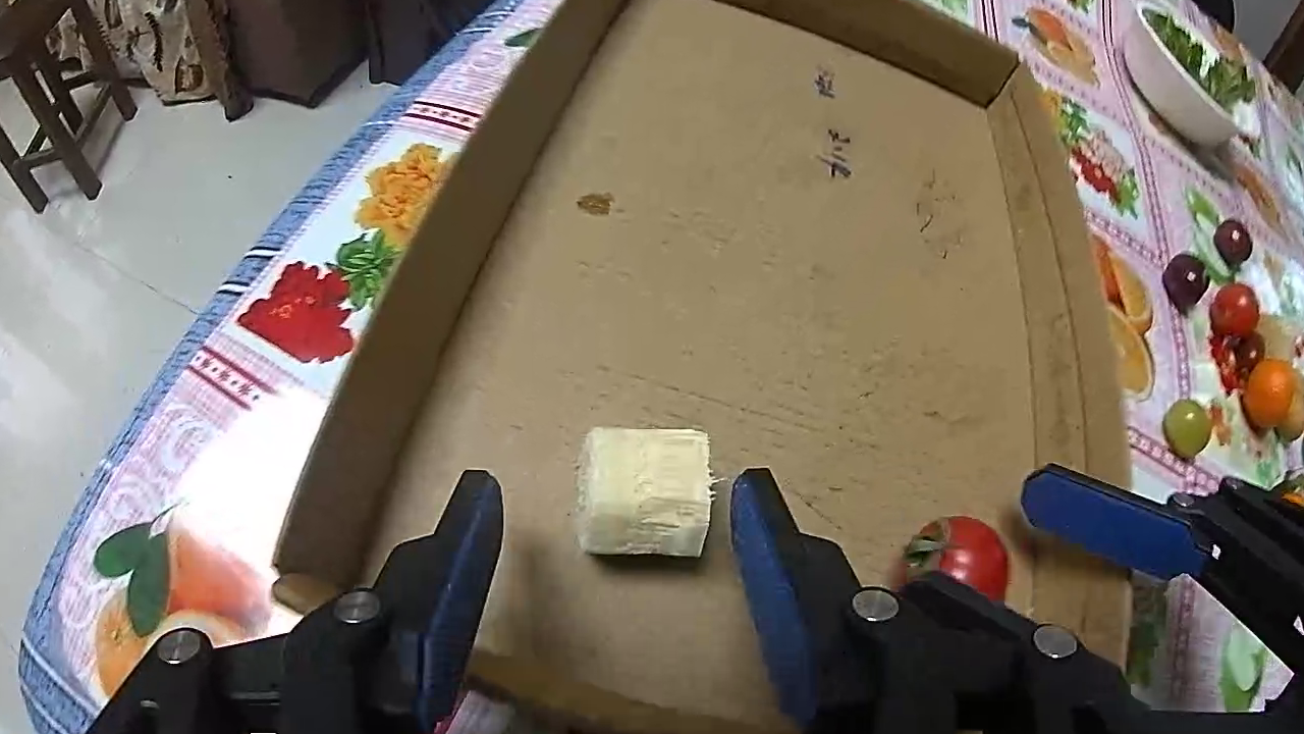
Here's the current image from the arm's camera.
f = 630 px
**Is the pale yellow cut fruit chunk at pixel column 646, row 491 more than 1.6 centimetres wide, edge to edge?**
Yes

**The shallow cardboard tray at pixel column 1058, row 226 and the red tomato at pixel column 964, row 559: which one is nearer to the camera?**
red tomato

